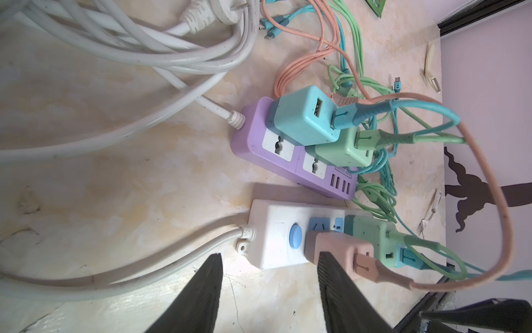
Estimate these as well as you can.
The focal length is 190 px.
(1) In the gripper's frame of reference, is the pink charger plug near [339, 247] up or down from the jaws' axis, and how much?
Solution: You'd move 41 millimetres down.
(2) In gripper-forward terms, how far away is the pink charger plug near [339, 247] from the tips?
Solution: Something like 43 millimetres.
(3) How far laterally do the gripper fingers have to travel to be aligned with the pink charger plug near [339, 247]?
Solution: It comes to 59 millimetres to the right.
